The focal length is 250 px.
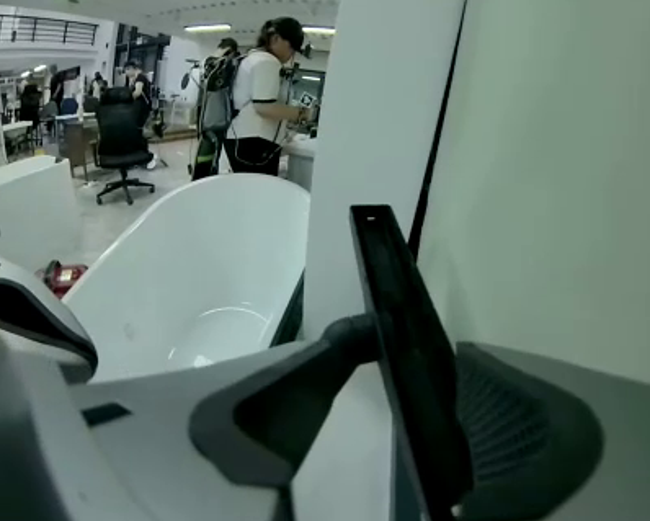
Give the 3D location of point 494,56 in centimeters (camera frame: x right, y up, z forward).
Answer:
(13.5, 17.4, 13.2)

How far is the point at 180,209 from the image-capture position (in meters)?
1.004

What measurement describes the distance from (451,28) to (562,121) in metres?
0.366

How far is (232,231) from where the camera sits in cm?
109.0

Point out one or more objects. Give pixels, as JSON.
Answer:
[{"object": "white shirt", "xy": [249, 123]}, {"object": "black office chair", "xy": [123, 146]}]

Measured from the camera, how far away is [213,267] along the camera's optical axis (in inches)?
42.60

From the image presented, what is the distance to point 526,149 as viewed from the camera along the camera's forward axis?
0.309 feet

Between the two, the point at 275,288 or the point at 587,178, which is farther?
the point at 275,288

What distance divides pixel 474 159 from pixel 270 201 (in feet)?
3.224

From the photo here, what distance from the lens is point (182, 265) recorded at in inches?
39.45

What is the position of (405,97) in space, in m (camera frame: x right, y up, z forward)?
(0.120, 0.265, 0.329)

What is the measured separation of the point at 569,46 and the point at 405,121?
32.8cm

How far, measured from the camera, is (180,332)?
0.969m

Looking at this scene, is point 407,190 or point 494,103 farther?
point 407,190

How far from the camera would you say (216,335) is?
0.991 m

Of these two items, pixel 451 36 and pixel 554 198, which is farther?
pixel 451 36

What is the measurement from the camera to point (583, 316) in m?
0.055

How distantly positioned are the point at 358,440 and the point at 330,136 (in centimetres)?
59.9
